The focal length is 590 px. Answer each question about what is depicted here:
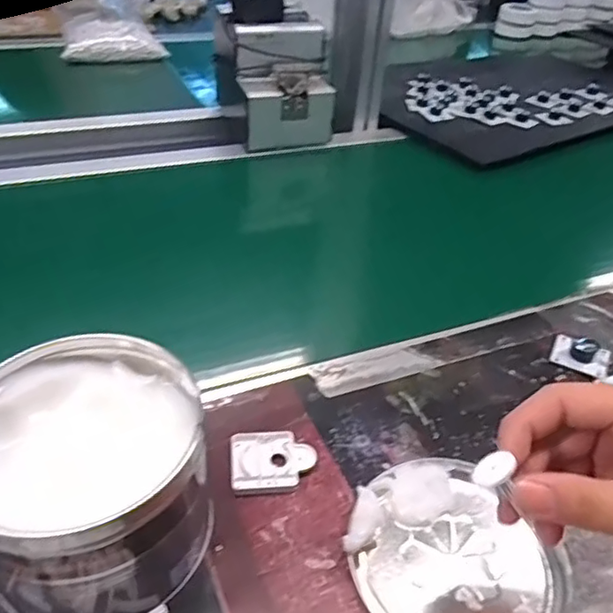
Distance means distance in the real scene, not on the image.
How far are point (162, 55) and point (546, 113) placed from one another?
2.305 ft

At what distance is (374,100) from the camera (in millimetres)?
874

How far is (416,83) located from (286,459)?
0.812m

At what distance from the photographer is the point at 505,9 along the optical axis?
4.674 ft

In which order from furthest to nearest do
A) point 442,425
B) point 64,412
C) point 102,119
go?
point 102,119, point 442,425, point 64,412

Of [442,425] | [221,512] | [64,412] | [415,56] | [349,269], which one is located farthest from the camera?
[415,56]

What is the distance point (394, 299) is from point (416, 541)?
2.121 ft

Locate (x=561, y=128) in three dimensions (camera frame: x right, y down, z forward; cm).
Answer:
(40.5, -28.3, 93.4)

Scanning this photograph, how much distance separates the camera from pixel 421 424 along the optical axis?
17.38 inches

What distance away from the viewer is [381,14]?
79.9 centimetres

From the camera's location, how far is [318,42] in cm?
78.4

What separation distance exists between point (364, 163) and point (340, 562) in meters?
0.692

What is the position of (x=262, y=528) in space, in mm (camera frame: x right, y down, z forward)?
(-27, 139, 367)

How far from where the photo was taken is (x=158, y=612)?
12.62 inches

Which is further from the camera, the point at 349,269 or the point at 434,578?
the point at 349,269

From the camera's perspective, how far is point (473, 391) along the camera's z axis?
0.469m

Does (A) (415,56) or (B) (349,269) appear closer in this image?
(B) (349,269)

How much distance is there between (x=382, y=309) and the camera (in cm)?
100.5

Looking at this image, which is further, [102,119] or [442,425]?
[102,119]

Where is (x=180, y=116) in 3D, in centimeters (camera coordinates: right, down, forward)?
(-19.4, -29.3, 90.3)

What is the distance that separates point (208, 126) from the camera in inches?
34.73

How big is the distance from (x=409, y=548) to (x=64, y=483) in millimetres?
207

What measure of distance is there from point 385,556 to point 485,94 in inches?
32.99
